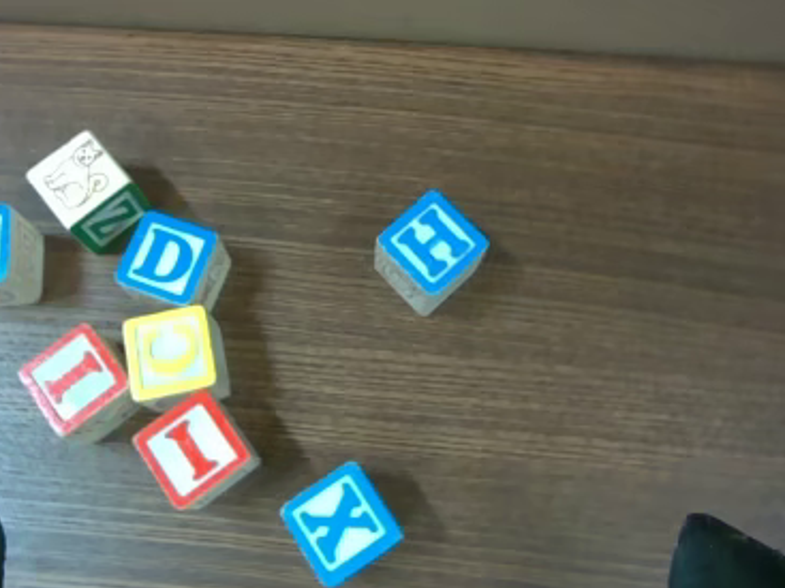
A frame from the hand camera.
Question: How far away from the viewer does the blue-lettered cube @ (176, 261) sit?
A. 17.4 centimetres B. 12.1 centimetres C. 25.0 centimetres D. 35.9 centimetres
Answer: C

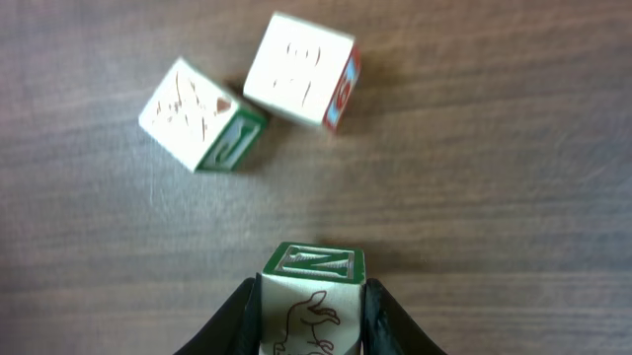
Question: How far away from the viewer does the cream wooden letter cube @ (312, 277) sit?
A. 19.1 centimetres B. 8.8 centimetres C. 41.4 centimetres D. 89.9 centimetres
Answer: B

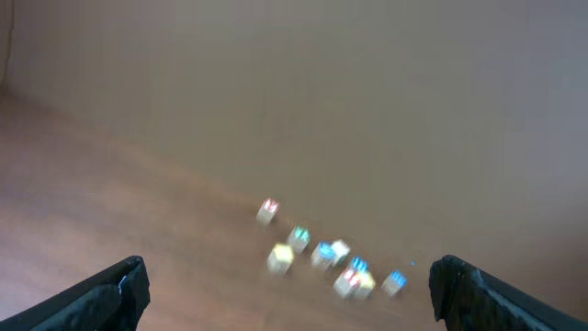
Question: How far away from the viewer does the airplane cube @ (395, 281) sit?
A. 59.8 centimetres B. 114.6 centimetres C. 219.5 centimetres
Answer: A

